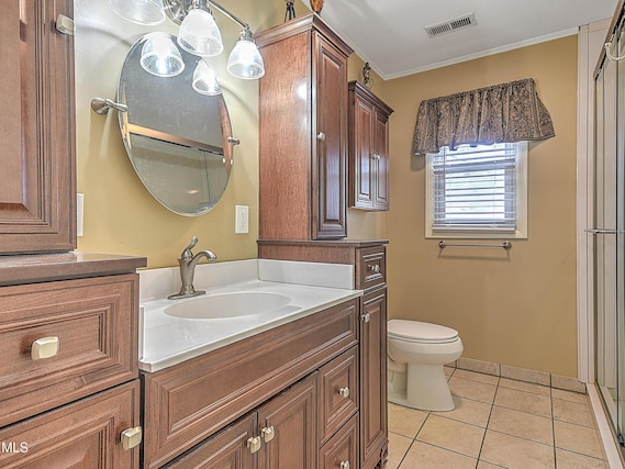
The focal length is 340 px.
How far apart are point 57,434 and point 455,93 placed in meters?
3.01

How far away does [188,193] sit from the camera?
4.57 ft

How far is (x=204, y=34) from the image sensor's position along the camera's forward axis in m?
1.20

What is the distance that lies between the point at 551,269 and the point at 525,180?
2.19 feet

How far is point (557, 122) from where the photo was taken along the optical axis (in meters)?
2.38

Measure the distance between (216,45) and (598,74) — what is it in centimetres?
229

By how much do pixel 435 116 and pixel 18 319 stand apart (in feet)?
9.42

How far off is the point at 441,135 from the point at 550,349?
1775 millimetres

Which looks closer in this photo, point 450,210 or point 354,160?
point 354,160

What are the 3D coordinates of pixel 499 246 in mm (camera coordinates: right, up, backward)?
(1415, -91, -2564)

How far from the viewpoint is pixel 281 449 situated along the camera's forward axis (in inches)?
38.3

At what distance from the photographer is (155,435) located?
668mm

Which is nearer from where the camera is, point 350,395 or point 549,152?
point 350,395

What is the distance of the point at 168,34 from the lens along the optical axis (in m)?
1.27

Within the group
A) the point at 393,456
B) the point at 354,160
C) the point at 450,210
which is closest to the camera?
the point at 393,456

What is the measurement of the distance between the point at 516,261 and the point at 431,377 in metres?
1.10

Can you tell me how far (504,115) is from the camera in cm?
247

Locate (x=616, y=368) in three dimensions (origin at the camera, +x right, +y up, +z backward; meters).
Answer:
(1.53, -0.67, -1.68)

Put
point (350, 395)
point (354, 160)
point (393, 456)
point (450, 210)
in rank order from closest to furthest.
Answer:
point (350, 395)
point (393, 456)
point (354, 160)
point (450, 210)

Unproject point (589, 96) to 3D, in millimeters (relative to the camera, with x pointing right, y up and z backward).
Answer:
(1872, 935, -2274)

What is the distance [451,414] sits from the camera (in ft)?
6.86

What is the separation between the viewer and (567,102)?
7.71ft

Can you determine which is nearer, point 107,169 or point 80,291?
point 80,291
